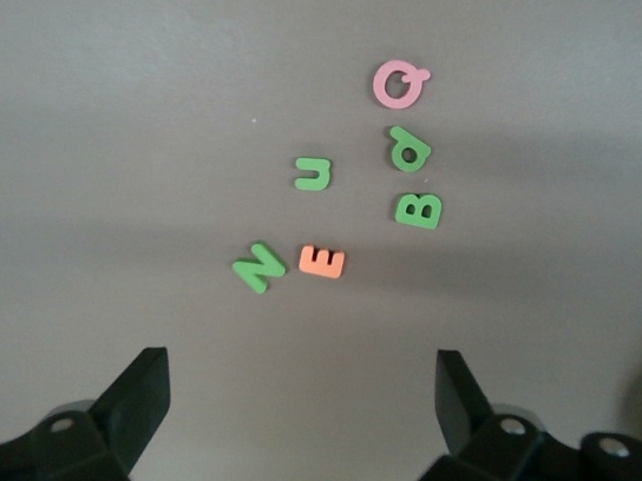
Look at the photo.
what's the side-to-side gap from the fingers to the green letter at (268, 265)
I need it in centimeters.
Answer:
left 3.7
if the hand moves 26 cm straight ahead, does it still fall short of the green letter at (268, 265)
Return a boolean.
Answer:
false
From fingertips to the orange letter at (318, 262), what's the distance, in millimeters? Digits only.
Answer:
178
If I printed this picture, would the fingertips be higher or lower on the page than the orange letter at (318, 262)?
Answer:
lower
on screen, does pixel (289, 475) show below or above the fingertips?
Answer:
below
